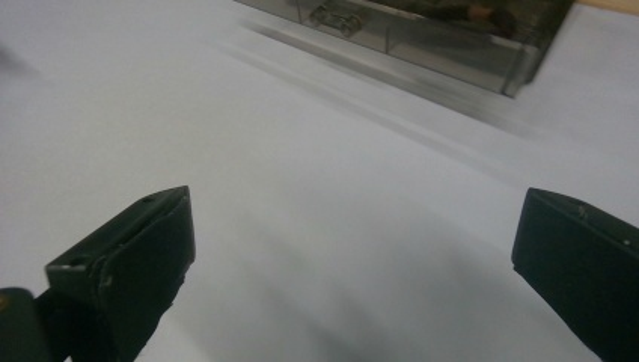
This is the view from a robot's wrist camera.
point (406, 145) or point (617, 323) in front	point (617, 323)
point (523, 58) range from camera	6.3 inches
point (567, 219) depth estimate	2.9 inches
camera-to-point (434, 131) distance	8.3 inches
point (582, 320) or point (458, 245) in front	point (582, 320)
